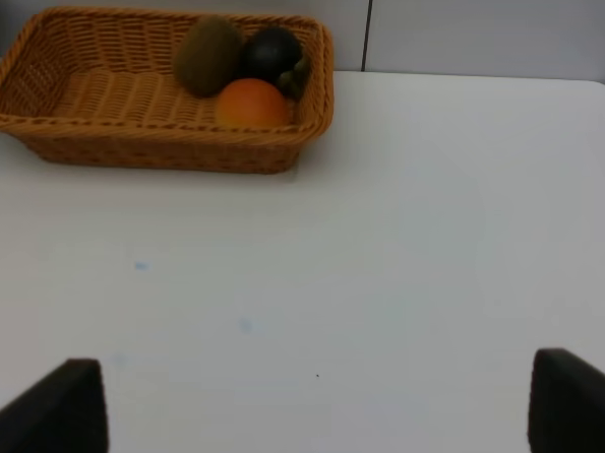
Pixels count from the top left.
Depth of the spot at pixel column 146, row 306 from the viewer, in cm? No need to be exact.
50
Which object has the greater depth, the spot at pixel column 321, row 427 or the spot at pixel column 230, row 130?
spot at pixel column 230, row 130
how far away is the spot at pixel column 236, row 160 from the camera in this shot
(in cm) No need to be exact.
59
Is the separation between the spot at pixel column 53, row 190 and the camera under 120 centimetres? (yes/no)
yes
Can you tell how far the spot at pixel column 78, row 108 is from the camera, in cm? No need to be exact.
68
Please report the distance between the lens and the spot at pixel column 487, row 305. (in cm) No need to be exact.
50
